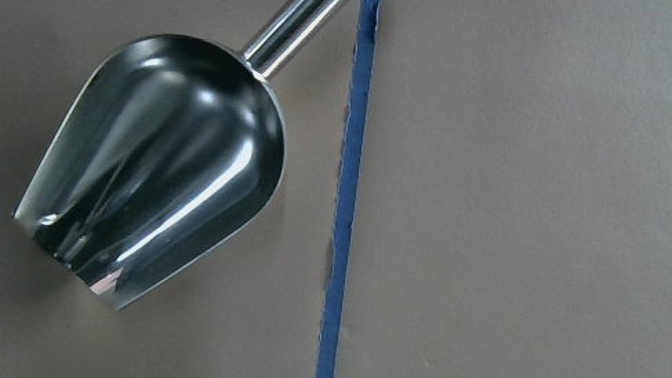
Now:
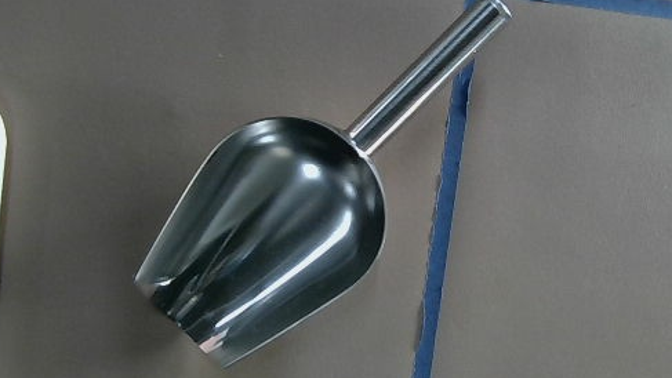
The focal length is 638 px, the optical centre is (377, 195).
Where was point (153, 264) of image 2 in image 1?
[33, 201]
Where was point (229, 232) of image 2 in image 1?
[118, 165]
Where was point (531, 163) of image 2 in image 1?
[442, 93]
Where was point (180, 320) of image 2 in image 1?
[69, 262]
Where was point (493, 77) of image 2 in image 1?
[402, 2]
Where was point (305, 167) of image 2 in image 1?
[199, 93]
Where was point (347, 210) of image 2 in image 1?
[246, 139]
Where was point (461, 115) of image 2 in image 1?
[369, 41]
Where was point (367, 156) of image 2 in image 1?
[264, 79]
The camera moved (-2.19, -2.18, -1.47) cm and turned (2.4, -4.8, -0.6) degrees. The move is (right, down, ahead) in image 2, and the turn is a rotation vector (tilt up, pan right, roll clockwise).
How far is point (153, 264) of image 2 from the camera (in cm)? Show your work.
In image 1: (33, 201)
Lens distortion: small
With the camera's turn undone = (33, 201) rotated by (-2.4, 4.8, 0.6) degrees = (99, 224)
Parallax in x = 99 - 153 = -54 px
Pixels from centre = 99 - 377 = -278 px
Depth = (focal length × move right - pixels from centre × move ahead) / parallax = (638 × (-2.19) - (-278) × (-1.47)) / (-54) = (-1397.22 - 408.66) / (-54) = -1805.88 / (-54) = 33.4 cm
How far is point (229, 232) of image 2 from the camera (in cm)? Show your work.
In image 1: (118, 165)
Lens distortion: small
With the camera's turn undone = (118, 165) rotated by (-2.4, 4.8, 0.6) degrees = (179, 190)
Parallax in x = 179 - 229 = -50 px
Pixels from centre = 179 - 377 = -198 px
Depth = (focal length × move right - pixels from centre × move ahead) / parallax = (638 × (-2.19) - (-198) × (-1.47)) / (-50) = (-1397.22 - 291.06) / (-50) = -1688.28 / (-50) = 33.8 cm
